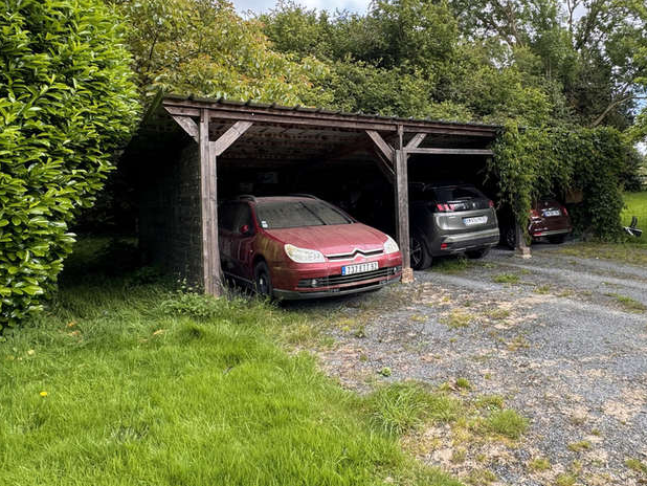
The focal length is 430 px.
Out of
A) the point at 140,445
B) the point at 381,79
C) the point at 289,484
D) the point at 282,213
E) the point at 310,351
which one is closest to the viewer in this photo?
the point at 289,484

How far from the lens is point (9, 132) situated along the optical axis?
3.96m

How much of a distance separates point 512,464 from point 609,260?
7046mm

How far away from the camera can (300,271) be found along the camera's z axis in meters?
5.28

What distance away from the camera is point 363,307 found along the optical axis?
5870 mm

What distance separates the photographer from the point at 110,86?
4791mm

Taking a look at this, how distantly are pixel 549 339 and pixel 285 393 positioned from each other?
8.67ft

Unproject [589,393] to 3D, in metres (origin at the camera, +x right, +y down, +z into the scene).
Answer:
(2.00, 1.10, 3.11)

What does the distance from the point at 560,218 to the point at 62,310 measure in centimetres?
933

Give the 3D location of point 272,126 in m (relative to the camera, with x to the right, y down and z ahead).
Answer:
(-0.67, -1.74, 6.33)

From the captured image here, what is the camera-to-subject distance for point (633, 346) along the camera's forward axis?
3815 mm

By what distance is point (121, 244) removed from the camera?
41.9ft

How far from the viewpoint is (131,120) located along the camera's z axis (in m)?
5.31

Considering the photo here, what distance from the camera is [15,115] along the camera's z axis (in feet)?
13.1

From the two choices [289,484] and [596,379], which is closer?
[289,484]

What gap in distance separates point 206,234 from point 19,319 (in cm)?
192

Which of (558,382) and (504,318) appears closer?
(558,382)

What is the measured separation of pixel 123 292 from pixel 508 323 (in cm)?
542

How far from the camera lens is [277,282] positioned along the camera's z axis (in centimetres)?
554

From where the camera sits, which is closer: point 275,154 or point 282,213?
point 282,213

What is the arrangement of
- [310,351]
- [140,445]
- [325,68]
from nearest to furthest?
[140,445] < [310,351] < [325,68]

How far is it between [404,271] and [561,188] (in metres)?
5.15

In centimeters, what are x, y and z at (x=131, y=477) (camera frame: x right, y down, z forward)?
(-88, 110, 249)
